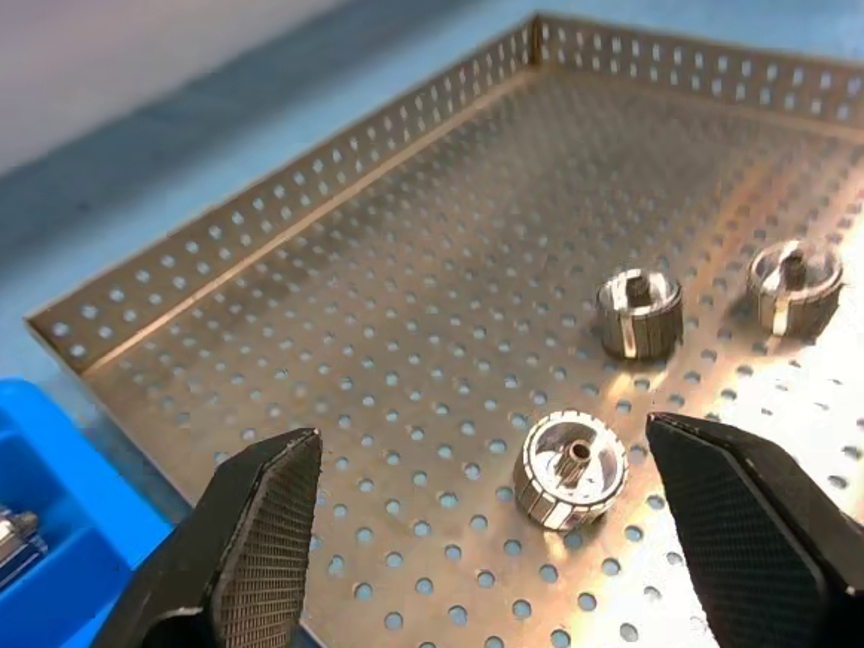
Grasp planning: width of the metal roller at [641, 303]? Answer in a sentence.
The physical width of the metal roller at [641, 303] comes out to 0.033 m.
What's farther from the viewpoint: the grey perforated steel tray or the metal roller at [641, 303]? Answer in a sentence.
Given the grey perforated steel tray and the metal roller at [641, 303], the farther one from the lens is the grey perforated steel tray.
